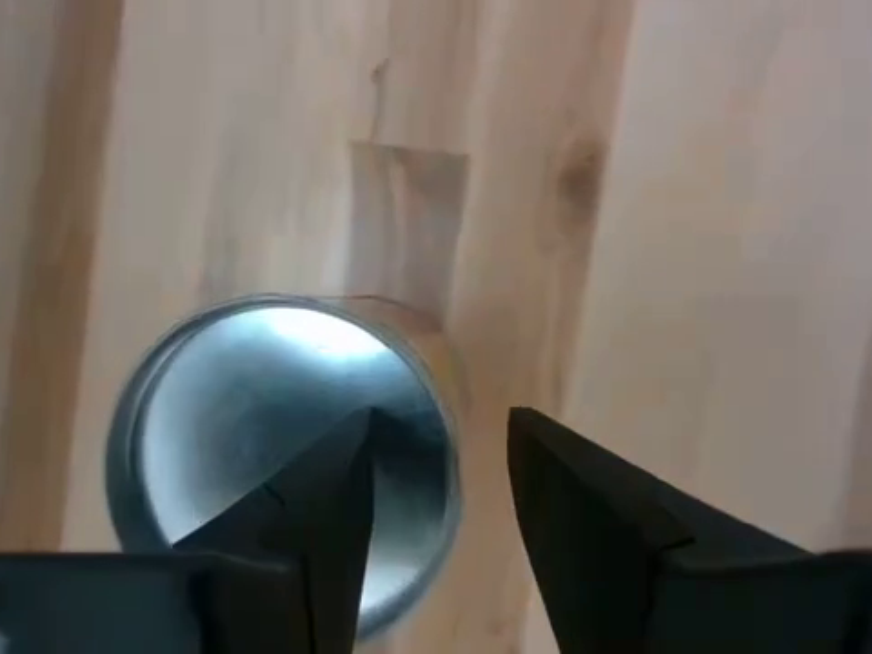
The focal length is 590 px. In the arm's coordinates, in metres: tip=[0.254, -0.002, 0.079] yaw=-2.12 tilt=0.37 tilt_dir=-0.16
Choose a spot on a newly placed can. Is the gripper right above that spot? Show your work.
Newly placed can: pixel (277, 362)
Going straight down, the gripper lands at: (436, 436)
Offset right in the picture ≈ -0.029 m
Offset up in the picture ≈ 0.014 m
Picture right, in the arm's axes = (cos(yaw), sin(yaw)) = (cos(-2.12), sin(-2.12)) = (-0.522, -0.853)
Picture up, in the arm's axes = (-sin(yaw), cos(yaw)) = (0.853, -0.522)
Move = offset right · picture right + offset up · picture up = -0.029 · (-0.522, -0.853) + 0.014 · (0.853, -0.522) = (0.027, 0.017) m
Target = tip + move = (0.254, -0.002) + (0.027, 0.017) = (0.281, 0.015) m
Length of the move = √(0.027² + 0.017²) = 0.032 m
Lined up (within 0.02 m)? 0.032 ≥ 0.02, so no
